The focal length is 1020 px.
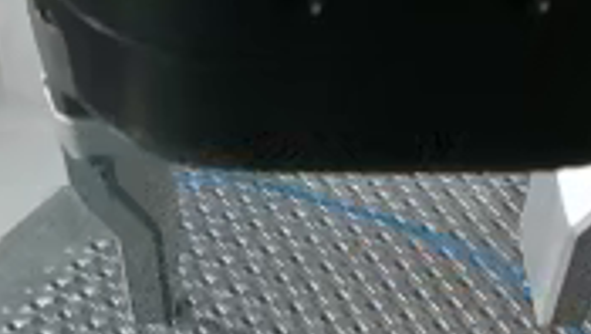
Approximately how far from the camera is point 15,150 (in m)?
1.97

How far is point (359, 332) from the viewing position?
1.850ft

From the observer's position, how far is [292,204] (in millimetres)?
664

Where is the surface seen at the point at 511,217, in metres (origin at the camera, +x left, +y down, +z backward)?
(-0.135, 0.032, -0.642)

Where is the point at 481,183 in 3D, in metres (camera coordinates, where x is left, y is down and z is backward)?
(-0.121, 0.011, -0.672)

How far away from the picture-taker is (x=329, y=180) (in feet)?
2.25

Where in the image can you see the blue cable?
(430, 241)

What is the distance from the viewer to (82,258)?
629 mm

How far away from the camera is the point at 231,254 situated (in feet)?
2.06

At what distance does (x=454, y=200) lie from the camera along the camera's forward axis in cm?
66.0

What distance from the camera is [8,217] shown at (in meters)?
1.79
